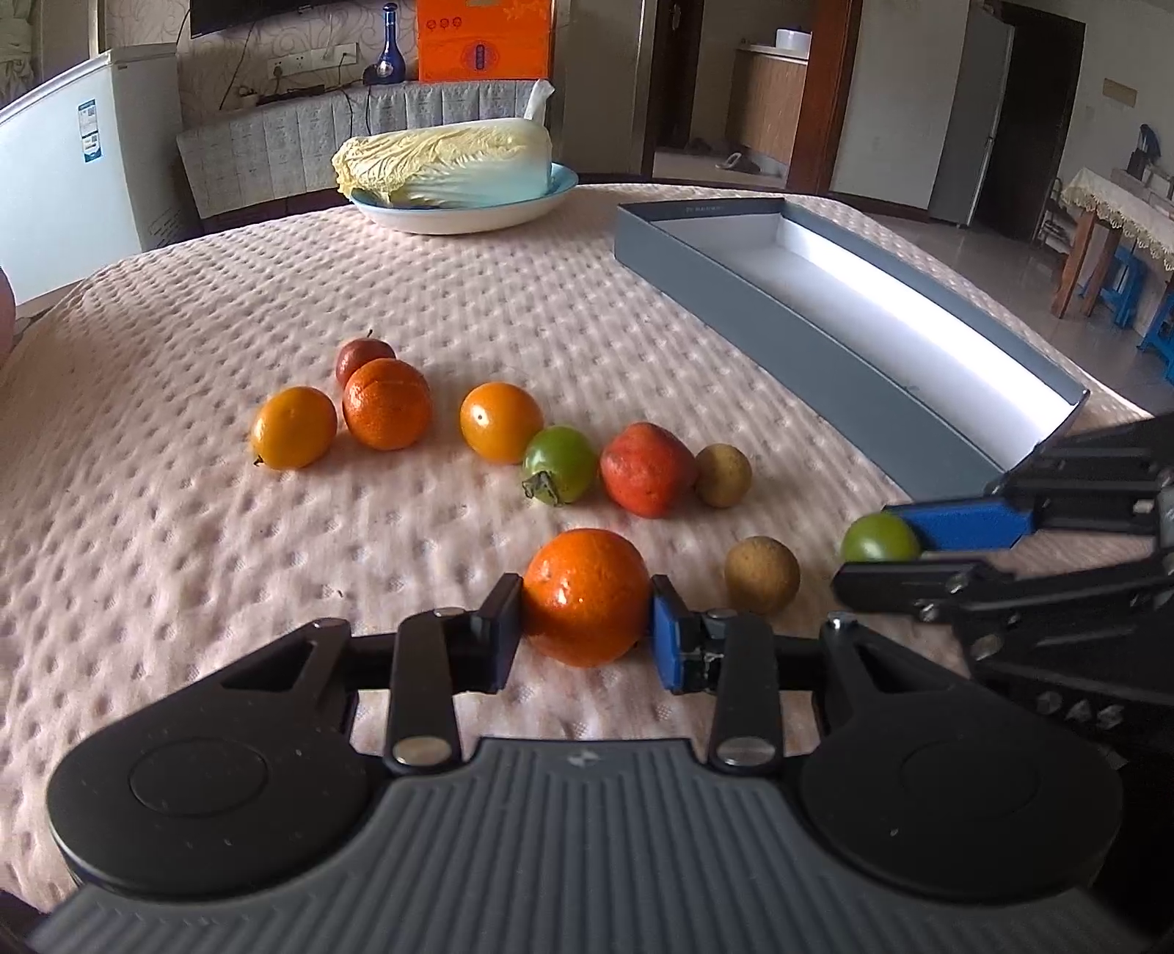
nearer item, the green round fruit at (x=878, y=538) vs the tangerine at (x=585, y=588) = tangerine
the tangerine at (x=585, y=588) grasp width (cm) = 3.3
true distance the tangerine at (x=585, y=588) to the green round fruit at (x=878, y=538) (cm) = 10.2
